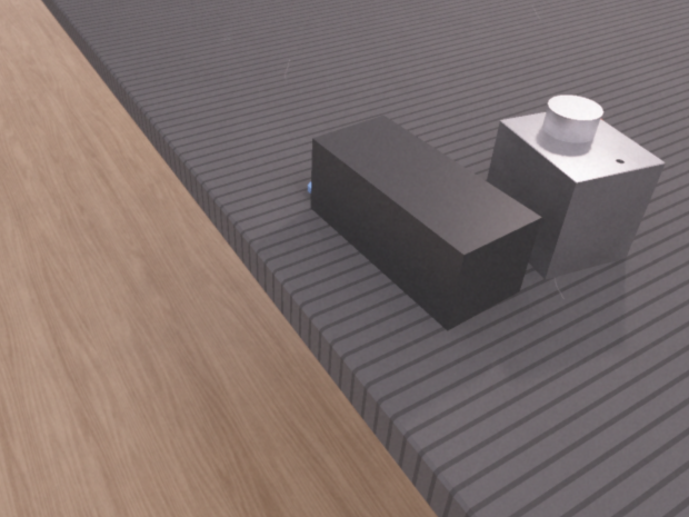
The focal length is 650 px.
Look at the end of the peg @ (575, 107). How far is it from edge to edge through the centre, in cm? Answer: 3 centimeters
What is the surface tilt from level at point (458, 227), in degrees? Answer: 0 degrees
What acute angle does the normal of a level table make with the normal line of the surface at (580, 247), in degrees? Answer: 90 degrees
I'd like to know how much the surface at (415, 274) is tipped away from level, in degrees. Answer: 90 degrees
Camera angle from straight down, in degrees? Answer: 49 degrees
